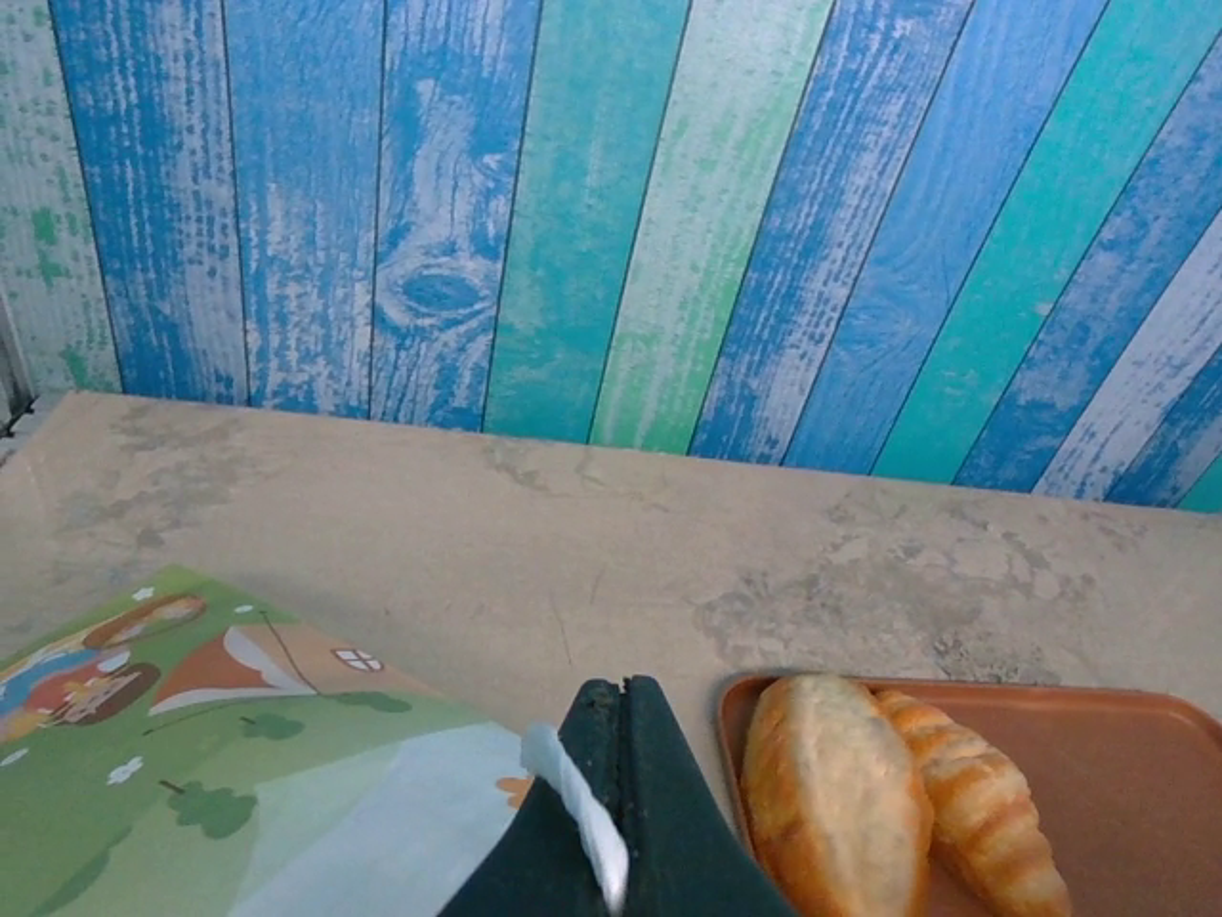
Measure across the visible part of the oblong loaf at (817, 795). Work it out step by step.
Physical span ≈ 9.0 cm
Endpoints: (743, 795), (925, 795)
Span in pixels = 925 - 743 = 182 px
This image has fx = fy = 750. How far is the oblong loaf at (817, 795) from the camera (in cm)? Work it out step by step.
Distance from the camera = focal length · physical span / span in pixels = 750 · 9.0 / 182 = 37.1 cm
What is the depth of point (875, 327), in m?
0.64
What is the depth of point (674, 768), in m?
0.07
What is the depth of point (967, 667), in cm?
53.2
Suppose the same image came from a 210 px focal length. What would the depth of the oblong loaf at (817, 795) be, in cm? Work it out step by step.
Distance from the camera = focal length · physical span / span in pixels = 210 · 9.0 / 182 = 10.4 cm
